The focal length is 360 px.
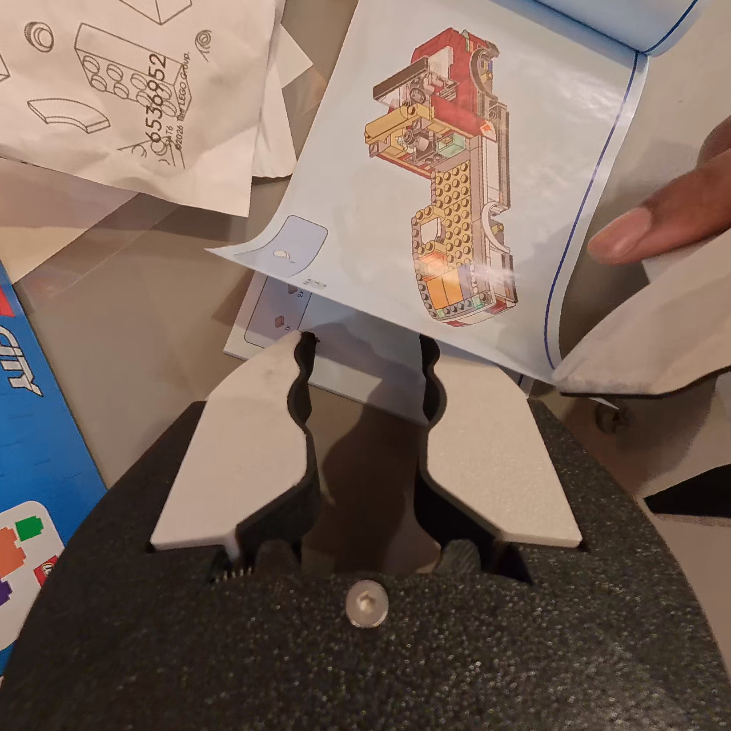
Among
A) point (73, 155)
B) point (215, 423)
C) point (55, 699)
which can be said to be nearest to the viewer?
point (55, 699)

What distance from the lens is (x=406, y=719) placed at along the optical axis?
0.041m

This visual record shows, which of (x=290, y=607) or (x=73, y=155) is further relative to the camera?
(x=73, y=155)

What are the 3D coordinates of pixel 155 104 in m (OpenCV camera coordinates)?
(-0.067, -0.084, 0.113)

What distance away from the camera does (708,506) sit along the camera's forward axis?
4.20 inches

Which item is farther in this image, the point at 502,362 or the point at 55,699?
the point at 502,362

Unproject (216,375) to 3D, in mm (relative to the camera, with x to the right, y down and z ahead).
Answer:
(-60, 3, 147)

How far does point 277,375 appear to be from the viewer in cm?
10.1

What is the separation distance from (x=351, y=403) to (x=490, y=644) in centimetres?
11.0

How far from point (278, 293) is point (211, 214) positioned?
0.042 m

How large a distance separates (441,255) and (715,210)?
0.086m

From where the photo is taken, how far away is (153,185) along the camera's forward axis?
121 mm

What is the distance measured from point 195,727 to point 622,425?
0.602 feet

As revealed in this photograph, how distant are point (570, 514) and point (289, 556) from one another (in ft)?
0.165

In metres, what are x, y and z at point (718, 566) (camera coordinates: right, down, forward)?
(0.166, 0.093, 0.168)

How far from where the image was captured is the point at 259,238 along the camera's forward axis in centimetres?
14.2

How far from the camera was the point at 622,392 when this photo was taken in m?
0.086

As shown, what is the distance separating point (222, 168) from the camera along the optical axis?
12.7cm

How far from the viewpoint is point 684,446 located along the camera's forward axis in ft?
0.544

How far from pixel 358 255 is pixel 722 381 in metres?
0.149

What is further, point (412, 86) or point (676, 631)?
point (412, 86)

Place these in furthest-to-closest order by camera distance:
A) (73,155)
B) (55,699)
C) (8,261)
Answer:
(8,261)
(73,155)
(55,699)

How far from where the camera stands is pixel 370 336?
151 millimetres
